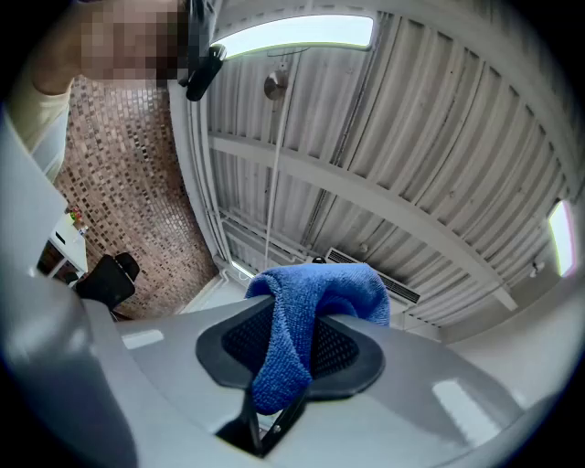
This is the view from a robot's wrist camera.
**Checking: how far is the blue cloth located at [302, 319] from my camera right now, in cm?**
Roughly 8.4 cm from the viewpoint.

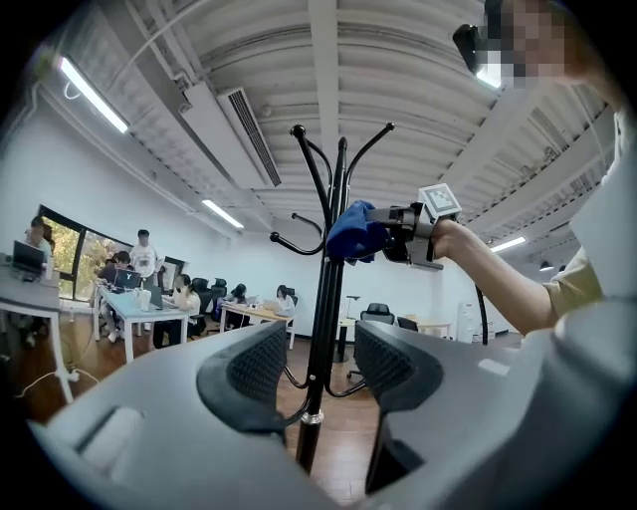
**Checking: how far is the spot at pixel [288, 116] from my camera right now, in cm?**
Roughly 128.8 cm from the viewpoint.

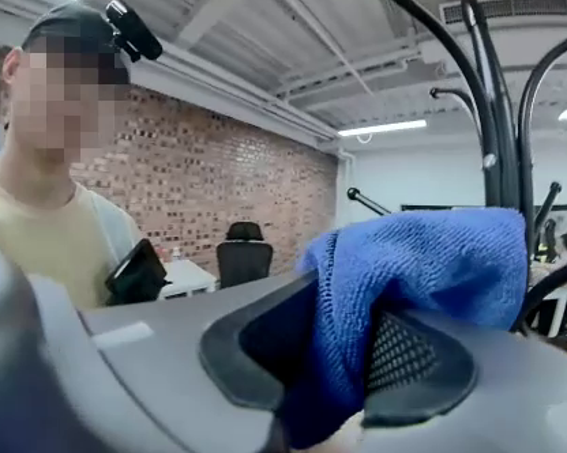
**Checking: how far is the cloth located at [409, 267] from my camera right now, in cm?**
Roughly 7.3 cm from the viewpoint.

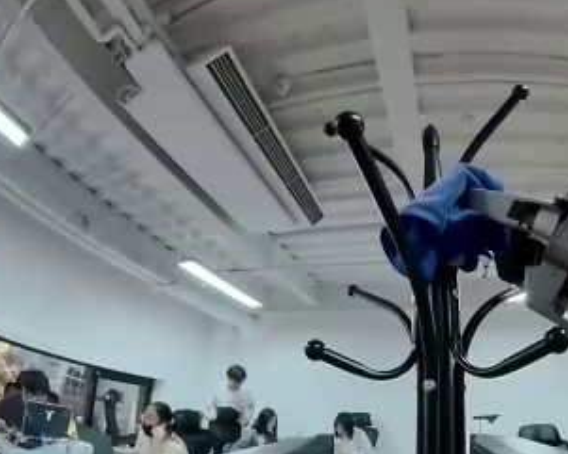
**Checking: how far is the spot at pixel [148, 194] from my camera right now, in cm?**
Roughly 304.9 cm from the viewpoint.

